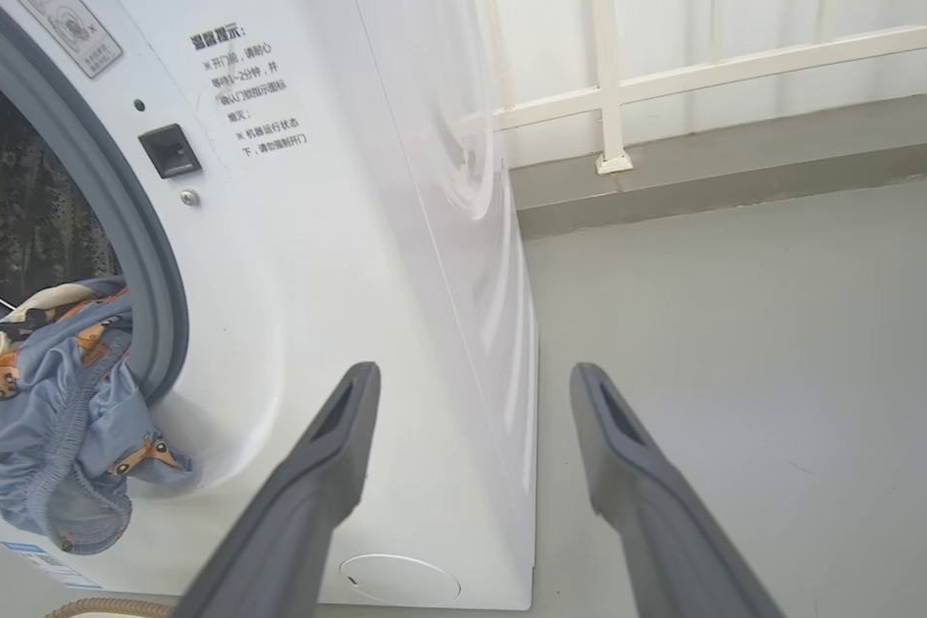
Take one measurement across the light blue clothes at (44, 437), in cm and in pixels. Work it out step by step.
True size ≈ 17.1 cm
Endpoints: (0, 320), (88, 554)
Size in pixels = √((88 − 0)² + (554 − 320)²) = 250 px
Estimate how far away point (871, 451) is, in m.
0.48
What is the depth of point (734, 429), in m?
0.54
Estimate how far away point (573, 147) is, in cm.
100.2
